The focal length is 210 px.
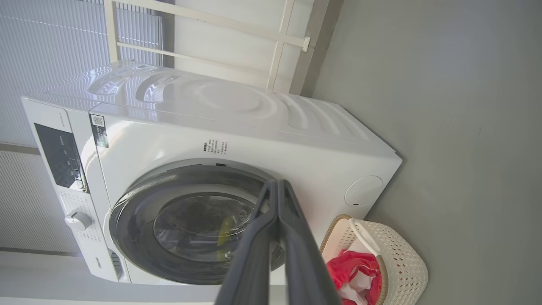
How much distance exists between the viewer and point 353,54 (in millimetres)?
768

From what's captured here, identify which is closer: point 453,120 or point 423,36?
point 453,120

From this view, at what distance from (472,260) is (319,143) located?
32.9cm

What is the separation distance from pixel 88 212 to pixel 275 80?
0.921 m

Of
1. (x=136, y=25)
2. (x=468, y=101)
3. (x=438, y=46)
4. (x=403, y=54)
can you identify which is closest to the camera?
(x=468, y=101)

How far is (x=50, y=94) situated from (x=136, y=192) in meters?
0.229

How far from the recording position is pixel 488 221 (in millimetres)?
314

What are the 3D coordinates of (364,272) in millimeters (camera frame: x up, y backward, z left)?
(-263, -444, -206)

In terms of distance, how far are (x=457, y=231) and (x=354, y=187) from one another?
208mm

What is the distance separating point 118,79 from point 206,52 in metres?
0.642

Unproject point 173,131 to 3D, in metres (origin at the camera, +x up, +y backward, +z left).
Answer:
(0.037, -0.378, 0.177)

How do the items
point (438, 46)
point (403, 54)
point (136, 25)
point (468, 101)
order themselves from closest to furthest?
1. point (468, 101)
2. point (438, 46)
3. point (403, 54)
4. point (136, 25)

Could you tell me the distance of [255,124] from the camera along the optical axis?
17.34 inches

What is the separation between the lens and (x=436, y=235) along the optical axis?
0.396m

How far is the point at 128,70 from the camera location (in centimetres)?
51.3

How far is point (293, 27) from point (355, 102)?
553 millimetres

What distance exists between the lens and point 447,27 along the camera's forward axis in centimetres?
41.5

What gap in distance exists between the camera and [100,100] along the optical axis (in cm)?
37.6

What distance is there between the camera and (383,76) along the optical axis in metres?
0.600

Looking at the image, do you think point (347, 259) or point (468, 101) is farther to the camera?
point (347, 259)

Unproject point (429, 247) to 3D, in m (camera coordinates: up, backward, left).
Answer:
(-0.194, -0.406, -0.321)

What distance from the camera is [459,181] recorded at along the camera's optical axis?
0.367 m

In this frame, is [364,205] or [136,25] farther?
[136,25]
